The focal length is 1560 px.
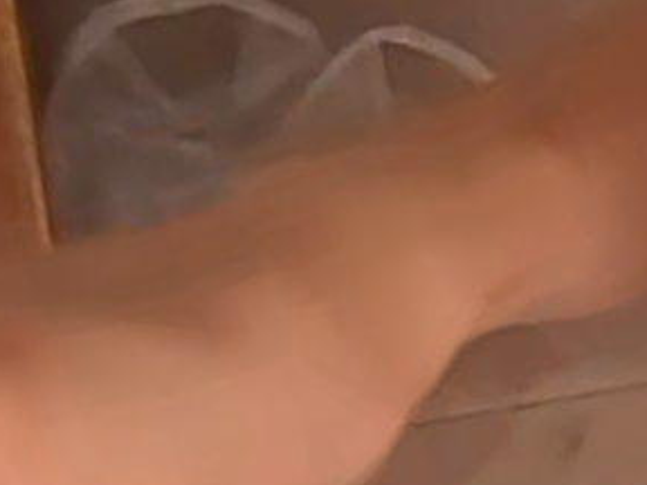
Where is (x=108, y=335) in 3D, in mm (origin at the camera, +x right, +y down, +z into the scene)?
(-29, 13, 210)

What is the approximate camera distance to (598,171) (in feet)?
0.961

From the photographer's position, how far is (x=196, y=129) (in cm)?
86.6

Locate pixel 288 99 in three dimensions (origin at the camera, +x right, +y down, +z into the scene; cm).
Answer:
(-2.0, -8.2, 89.6)

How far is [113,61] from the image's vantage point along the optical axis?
81.8 cm

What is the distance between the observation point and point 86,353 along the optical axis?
207mm

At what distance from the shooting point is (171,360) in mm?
211

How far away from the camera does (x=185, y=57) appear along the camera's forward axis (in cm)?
84.6

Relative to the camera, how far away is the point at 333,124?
2.868ft

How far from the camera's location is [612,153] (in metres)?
0.295

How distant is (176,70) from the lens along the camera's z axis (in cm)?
84.7
